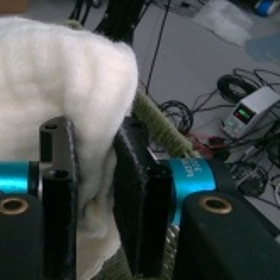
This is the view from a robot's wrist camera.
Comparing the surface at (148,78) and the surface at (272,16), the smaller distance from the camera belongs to the surface at (148,78).
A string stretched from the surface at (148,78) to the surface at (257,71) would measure 0.64 metres.
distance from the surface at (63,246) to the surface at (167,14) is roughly 2.24 metres
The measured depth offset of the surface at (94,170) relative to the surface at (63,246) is 0.03 metres.
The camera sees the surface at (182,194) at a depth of 0.08 metres.
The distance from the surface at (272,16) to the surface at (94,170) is 2.75 metres.
